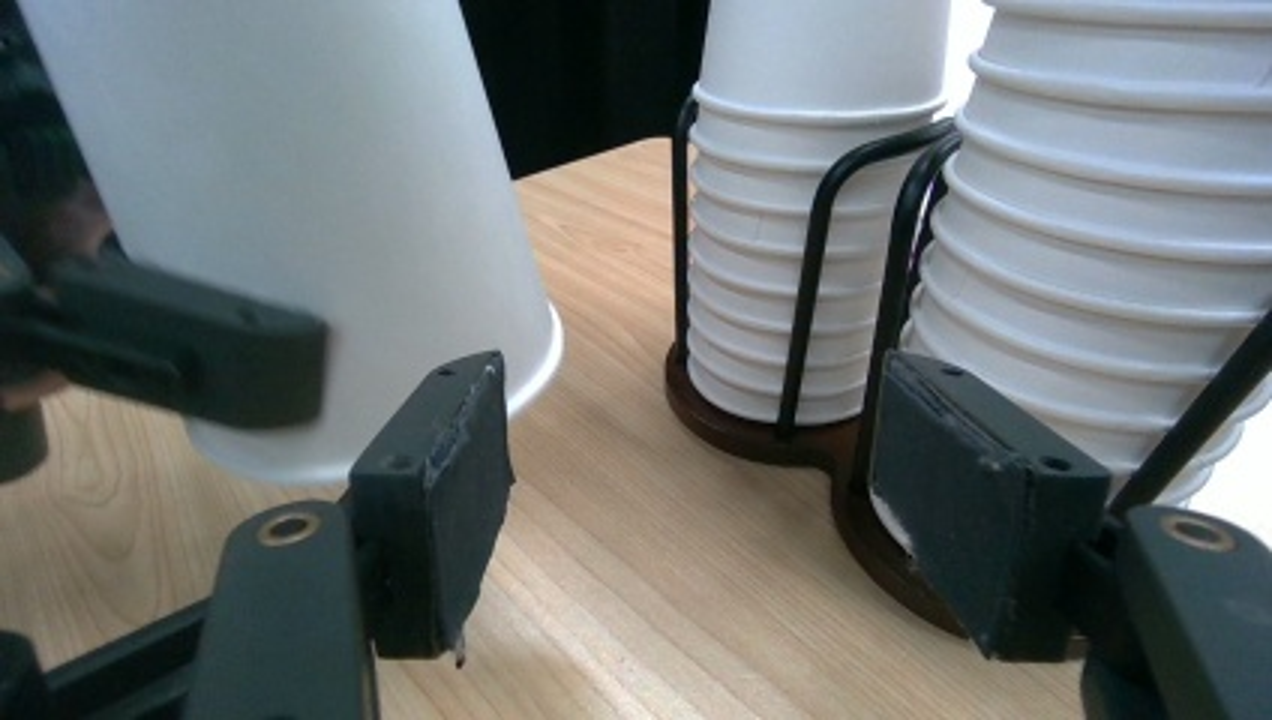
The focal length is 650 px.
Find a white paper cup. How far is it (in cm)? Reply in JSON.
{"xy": [802, 55], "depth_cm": 19.3}
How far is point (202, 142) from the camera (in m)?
0.103
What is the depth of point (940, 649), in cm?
19.8
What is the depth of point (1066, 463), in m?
0.070
